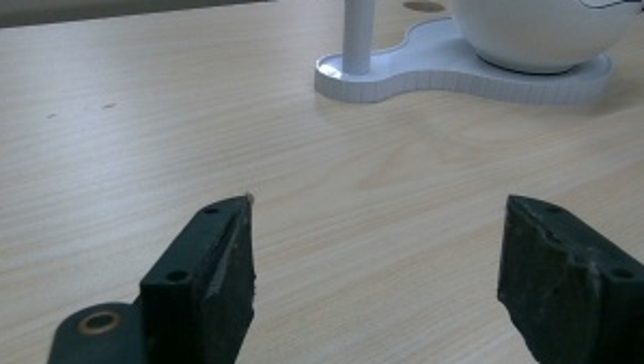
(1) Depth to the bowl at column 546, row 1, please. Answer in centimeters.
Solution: 28.8
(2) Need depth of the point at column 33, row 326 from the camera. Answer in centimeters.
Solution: 16.6
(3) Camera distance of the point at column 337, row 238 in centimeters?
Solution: 20.8
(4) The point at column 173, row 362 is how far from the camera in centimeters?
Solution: 7.1
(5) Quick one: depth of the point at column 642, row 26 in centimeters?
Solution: 51.5
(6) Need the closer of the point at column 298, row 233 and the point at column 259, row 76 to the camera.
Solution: point at column 298, row 233
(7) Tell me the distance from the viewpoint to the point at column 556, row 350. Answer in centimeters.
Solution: 7.7
